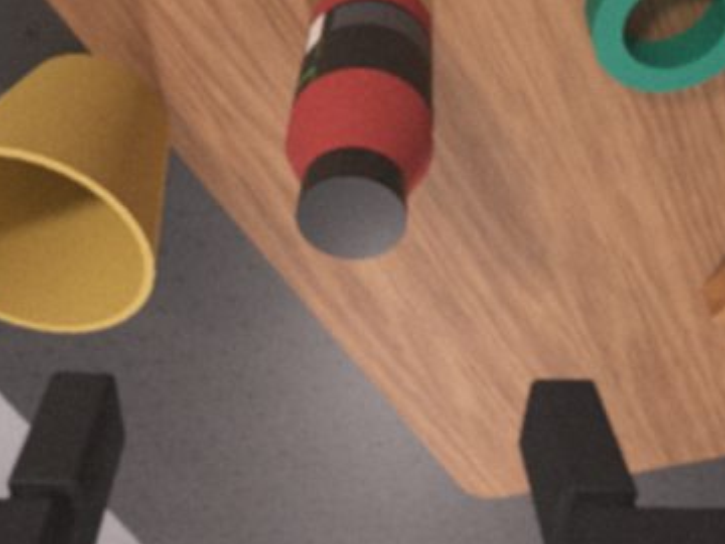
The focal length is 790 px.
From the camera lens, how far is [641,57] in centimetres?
26.5

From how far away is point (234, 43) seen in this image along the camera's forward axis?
0.933 feet

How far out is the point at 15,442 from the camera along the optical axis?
1.93m

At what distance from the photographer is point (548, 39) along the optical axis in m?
0.28

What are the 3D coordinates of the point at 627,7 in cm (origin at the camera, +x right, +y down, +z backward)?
(8.3, -8.4, -24.7)

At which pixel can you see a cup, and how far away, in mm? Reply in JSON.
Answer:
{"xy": [39, 214], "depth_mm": 310}

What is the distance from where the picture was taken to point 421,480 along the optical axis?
19.61 inches

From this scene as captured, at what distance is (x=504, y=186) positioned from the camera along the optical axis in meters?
0.33

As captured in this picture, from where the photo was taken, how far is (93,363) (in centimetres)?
43.5

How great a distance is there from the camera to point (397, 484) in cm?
50.4

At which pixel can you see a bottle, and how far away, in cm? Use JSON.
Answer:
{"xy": [361, 117], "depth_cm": 21.2}
